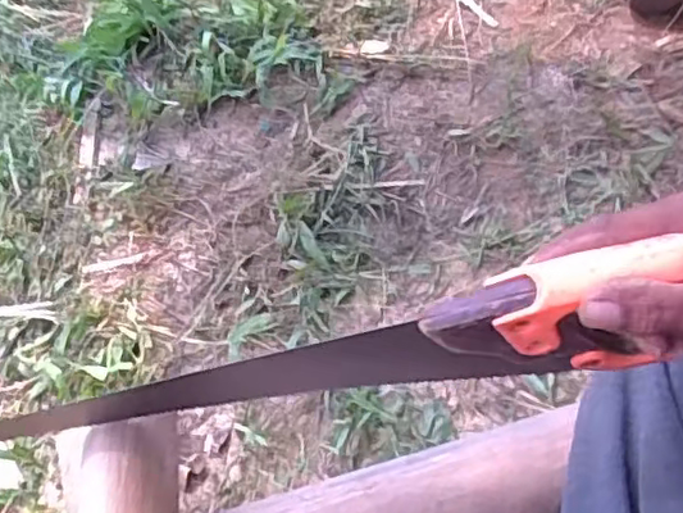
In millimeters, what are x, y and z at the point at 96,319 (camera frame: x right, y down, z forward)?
(-246, 64, 747)

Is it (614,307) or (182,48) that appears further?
(182,48)

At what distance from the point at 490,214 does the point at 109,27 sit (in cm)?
55.9

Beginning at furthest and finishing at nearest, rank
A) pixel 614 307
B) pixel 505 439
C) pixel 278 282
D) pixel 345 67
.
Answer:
pixel 345 67
pixel 278 282
pixel 505 439
pixel 614 307

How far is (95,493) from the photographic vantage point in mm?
476

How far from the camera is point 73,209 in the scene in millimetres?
851

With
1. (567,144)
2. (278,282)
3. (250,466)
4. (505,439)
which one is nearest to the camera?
(505,439)

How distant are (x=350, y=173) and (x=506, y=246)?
0.621ft

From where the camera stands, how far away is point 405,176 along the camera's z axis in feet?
2.777

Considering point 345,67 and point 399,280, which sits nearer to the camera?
point 399,280

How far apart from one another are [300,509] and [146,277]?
36.3cm

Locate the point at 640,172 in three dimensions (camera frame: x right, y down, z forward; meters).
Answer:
(0.322, -0.091, 0.813)

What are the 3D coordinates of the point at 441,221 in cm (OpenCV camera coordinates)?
(10.8, -3.8, 81.4)

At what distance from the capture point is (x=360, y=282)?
0.768 metres

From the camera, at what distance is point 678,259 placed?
0.363 metres

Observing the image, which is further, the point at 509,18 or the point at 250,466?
the point at 509,18

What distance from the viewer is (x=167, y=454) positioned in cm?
50.1

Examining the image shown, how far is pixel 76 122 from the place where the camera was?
3.032 ft

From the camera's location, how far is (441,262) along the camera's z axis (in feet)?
2.566

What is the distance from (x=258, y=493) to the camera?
0.658 m

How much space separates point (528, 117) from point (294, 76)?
29.3cm

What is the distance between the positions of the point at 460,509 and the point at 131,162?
585 mm

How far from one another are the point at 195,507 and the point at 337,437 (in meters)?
0.139
